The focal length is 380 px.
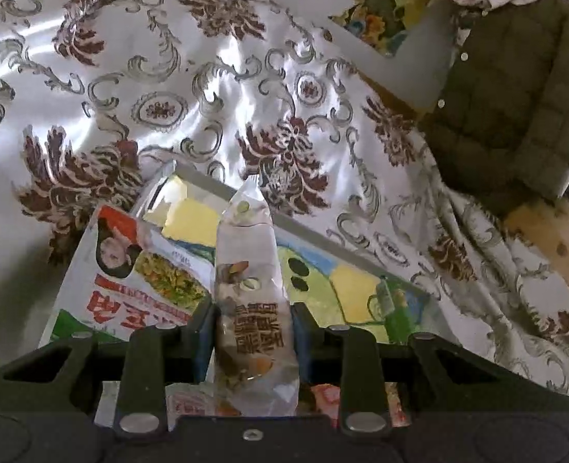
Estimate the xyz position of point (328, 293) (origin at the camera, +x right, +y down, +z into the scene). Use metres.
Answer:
(0.045, 0.063, 0.387)

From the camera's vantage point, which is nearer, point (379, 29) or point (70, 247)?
point (70, 247)

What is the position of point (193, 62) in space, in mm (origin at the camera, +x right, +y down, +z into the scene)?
(-123, -231, 481)

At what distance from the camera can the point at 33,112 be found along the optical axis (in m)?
0.25

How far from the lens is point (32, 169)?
9.02 inches

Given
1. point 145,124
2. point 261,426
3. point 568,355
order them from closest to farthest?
1. point 261,426
2. point 145,124
3. point 568,355

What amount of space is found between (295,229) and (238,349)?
0.28 m

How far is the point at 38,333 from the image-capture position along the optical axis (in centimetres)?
16.6

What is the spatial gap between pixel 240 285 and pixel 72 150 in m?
0.25

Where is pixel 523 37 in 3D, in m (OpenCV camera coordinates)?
(0.577, -0.444, 0.695)

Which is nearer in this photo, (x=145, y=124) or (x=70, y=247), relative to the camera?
(x=70, y=247)

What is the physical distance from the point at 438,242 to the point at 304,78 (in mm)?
376

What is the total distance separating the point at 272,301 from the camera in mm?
137

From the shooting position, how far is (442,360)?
0.09 metres

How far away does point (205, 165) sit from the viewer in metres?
0.43

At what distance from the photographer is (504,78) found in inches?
29.15

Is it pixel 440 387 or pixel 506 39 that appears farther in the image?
pixel 506 39

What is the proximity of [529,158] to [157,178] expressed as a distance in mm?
733

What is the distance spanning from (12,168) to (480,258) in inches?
27.58

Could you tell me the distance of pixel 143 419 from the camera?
0.06m

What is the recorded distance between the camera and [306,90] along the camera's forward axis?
0.61 meters

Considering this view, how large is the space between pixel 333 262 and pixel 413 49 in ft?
3.04

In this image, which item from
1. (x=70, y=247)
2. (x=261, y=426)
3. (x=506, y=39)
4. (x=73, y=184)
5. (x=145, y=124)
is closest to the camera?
(x=261, y=426)
